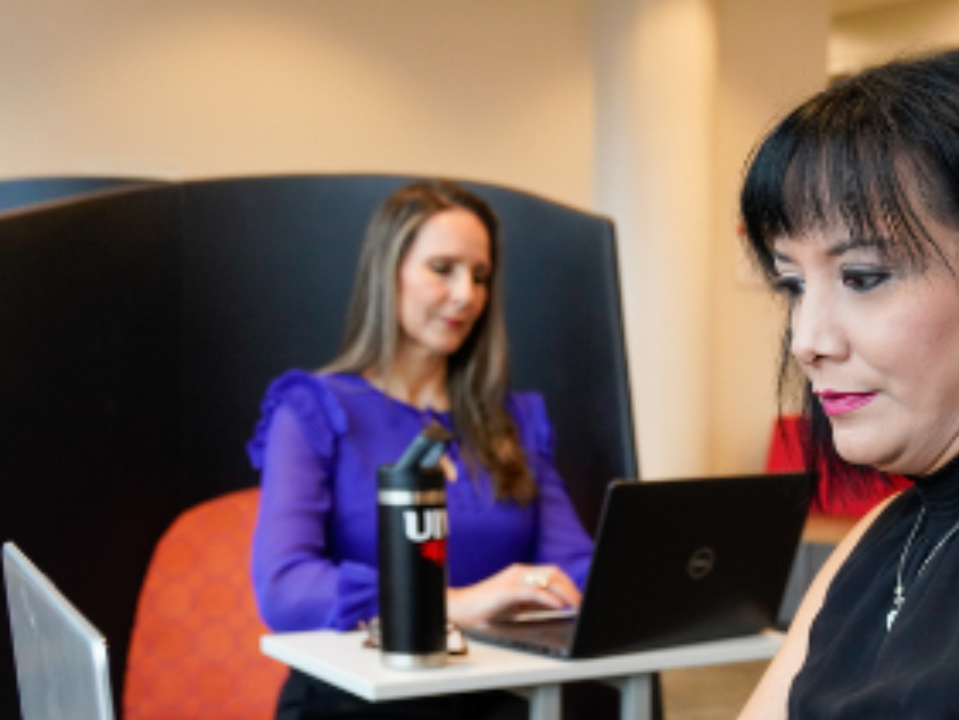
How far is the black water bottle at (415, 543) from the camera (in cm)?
199.8
